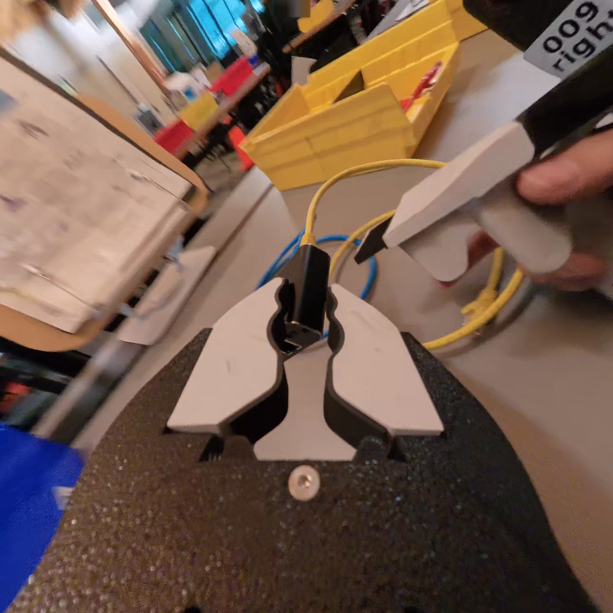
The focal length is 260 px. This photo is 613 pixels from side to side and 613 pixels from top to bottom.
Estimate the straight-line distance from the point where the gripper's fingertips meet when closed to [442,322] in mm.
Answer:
125

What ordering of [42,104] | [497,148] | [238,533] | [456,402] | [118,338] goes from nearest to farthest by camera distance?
[238,533], [456,402], [497,148], [42,104], [118,338]

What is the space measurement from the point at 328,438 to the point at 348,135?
366 mm

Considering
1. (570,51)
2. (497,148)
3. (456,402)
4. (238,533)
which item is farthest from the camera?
(570,51)

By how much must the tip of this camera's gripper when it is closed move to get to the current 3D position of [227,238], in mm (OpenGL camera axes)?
(-162, 129, -384)

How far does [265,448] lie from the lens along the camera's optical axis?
0.719ft

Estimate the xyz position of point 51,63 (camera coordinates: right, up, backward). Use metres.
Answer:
(-4.477, 4.264, -4.511)

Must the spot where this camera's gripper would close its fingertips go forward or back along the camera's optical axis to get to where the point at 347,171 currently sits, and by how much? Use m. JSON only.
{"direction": "forward", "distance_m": 0.093}

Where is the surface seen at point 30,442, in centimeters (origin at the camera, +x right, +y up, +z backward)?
(-33.0, -16.3, -30.7)

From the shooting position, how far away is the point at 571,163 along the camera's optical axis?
90 millimetres

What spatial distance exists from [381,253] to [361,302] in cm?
18.9

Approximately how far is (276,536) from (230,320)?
69 millimetres

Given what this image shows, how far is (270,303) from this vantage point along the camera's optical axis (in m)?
0.107

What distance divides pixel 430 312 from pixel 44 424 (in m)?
0.669

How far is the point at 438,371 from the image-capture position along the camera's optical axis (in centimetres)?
7.7

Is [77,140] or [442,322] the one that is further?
[77,140]

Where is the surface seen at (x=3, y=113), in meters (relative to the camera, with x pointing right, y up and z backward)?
(-0.398, 0.253, -0.338)

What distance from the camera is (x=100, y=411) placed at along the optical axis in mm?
394

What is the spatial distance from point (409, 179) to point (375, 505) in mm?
365

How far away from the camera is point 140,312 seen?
516mm

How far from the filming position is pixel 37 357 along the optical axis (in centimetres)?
62.3

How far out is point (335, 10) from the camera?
2325mm

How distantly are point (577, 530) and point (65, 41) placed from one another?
7.959m

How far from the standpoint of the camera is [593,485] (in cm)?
12.1

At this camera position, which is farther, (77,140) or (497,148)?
(77,140)

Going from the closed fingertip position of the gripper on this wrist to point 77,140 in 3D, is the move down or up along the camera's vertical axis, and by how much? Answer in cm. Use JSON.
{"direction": "up", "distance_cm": 22.8}

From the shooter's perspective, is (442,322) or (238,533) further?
(442,322)
